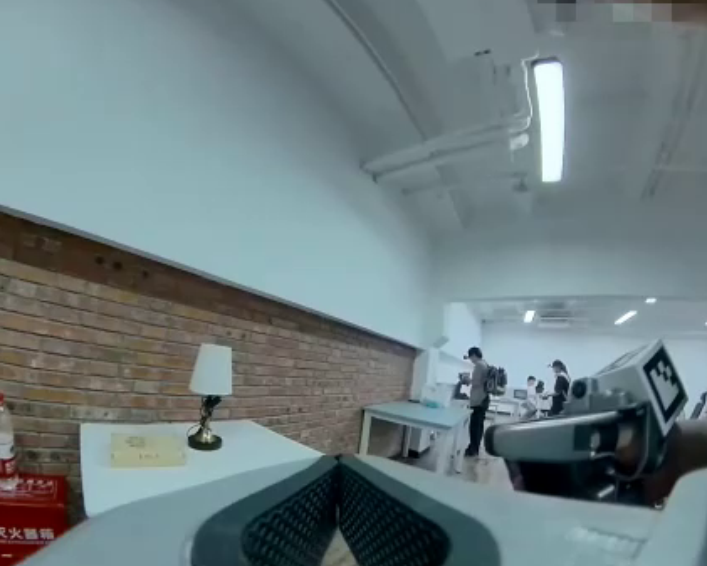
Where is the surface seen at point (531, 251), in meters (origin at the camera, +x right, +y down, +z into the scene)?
(2.182, -0.465, 2.828)

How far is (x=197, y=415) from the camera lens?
959mm

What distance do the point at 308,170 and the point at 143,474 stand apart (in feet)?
5.661

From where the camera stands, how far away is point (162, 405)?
0.841 meters

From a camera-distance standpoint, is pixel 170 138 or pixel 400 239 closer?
pixel 170 138

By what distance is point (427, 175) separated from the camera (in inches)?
103.81

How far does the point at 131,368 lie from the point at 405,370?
9.062ft

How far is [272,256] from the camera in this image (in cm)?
131.4

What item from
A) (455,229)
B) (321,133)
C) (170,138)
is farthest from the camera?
(455,229)

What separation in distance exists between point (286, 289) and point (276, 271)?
0.116 metres

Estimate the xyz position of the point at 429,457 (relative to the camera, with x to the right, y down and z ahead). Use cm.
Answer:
(102.6, 224.9, 274.7)

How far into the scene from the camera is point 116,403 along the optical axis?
69.3 cm

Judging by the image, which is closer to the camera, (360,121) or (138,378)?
(138,378)

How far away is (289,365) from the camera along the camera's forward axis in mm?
1480

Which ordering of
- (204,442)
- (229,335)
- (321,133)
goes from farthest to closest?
(321,133), (229,335), (204,442)

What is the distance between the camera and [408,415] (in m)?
1.960

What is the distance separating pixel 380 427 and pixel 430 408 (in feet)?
1.883

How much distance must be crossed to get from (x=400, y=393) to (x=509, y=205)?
9.201ft

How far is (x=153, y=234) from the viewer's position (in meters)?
0.830

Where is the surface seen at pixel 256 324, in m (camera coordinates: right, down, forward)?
(-0.538, 0.221, 1.327)

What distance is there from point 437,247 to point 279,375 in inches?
115.31

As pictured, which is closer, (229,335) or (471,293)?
(229,335)

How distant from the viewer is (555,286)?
252.1 cm
